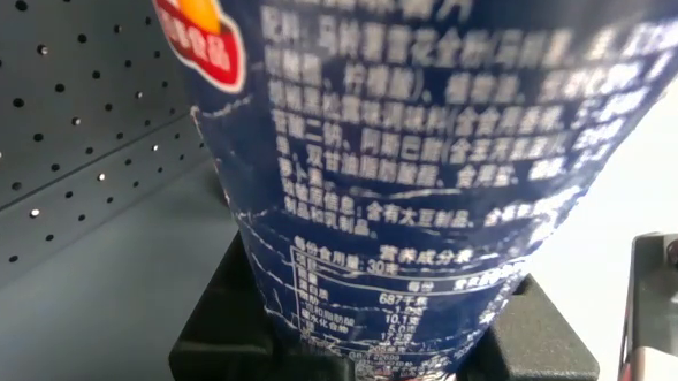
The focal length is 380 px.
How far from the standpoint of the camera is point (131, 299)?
23.2 cm

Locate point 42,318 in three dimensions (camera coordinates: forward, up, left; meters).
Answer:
(0.213, -0.075, 0.175)

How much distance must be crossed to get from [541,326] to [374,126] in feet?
0.206

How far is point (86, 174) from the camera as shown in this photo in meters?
0.239

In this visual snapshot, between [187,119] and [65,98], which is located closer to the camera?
[65,98]

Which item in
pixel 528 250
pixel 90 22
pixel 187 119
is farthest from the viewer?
pixel 187 119

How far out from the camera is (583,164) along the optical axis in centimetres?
4.1

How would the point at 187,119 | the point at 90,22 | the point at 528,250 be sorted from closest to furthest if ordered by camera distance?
the point at 528,250 → the point at 90,22 → the point at 187,119

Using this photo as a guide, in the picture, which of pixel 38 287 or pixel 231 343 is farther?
pixel 38 287

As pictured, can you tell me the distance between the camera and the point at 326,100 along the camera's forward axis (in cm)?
3.6

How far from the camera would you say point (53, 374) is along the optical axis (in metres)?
0.195

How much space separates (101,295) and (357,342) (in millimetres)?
230

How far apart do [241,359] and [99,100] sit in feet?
0.741

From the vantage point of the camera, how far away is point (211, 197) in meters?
0.303

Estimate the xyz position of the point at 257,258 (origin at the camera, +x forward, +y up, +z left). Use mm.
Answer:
(60, -11, 13)

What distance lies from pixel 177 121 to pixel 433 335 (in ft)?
0.905

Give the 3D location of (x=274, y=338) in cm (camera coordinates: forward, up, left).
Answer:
(7.1, -2.8, 1.2)

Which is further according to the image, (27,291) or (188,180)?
(188,180)

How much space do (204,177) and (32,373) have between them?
172 mm

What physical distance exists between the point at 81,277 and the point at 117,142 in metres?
0.092

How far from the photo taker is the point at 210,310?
0.240 feet

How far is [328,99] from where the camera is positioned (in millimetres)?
36

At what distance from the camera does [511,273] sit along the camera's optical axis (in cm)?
5.4
